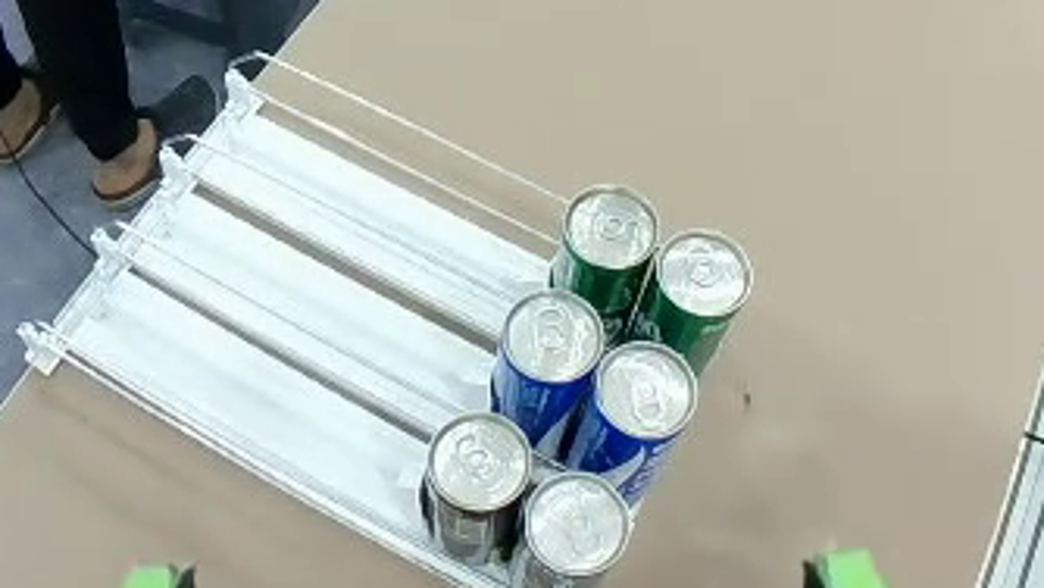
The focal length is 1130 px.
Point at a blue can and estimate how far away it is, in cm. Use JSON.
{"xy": [551, 339], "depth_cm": 56.0}
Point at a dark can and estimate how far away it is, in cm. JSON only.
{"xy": [642, 395], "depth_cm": 54.8}
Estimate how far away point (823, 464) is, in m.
0.686
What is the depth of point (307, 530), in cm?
64.2
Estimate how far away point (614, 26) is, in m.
0.850
